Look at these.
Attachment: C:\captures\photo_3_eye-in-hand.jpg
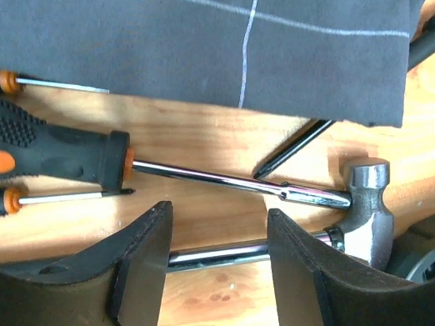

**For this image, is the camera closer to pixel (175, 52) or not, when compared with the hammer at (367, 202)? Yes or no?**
yes

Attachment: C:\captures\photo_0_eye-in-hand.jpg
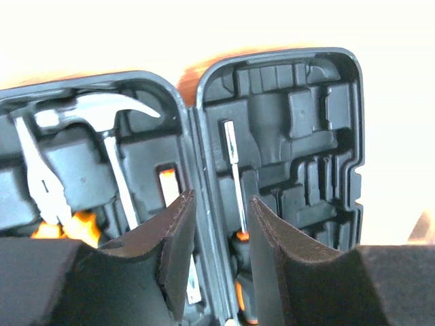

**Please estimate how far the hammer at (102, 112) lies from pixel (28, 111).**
1.8 in

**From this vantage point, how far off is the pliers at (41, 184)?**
6.7 in

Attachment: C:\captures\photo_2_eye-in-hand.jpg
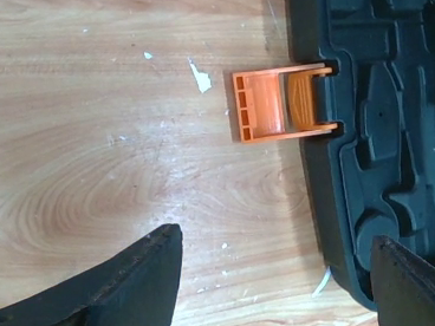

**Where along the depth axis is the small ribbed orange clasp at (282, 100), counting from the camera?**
9.5 in

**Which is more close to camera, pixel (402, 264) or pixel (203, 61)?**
pixel (402, 264)

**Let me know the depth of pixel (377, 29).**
10.4 in

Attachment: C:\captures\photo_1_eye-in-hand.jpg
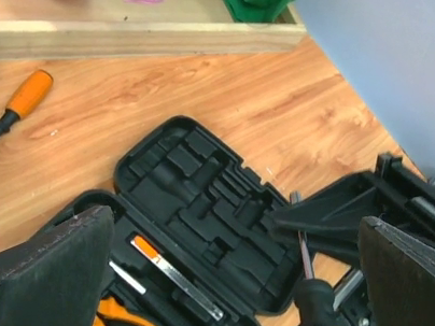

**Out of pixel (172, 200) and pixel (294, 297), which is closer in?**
pixel (294, 297)

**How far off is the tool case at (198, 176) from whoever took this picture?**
20.9 in

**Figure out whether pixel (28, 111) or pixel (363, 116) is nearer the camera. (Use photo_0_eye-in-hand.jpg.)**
pixel (28, 111)

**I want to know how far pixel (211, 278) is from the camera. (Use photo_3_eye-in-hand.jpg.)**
6.3 in

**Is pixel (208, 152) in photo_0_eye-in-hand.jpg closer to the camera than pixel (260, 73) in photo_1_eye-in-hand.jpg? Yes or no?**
yes

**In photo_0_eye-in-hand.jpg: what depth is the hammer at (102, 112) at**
7.1 in

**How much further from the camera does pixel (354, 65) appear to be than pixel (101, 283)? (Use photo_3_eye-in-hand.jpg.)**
2.4 in

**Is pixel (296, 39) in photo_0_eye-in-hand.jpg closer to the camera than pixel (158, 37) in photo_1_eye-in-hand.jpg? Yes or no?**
yes

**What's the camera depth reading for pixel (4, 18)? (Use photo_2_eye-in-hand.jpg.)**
7.8 in

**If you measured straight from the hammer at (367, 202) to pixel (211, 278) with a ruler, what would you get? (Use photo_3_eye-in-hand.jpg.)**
3.2 in

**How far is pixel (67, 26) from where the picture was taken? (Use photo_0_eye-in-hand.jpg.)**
6.8 in

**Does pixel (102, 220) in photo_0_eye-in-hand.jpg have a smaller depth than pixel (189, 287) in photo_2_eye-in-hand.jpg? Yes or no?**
yes

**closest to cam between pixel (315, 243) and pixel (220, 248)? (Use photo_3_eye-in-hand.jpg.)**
pixel (315, 243)

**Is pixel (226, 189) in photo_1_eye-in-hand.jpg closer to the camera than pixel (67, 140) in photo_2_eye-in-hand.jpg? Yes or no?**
no

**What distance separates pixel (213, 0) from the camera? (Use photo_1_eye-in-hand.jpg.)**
28.2 in

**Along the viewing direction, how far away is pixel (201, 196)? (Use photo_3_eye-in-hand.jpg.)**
6.0 in

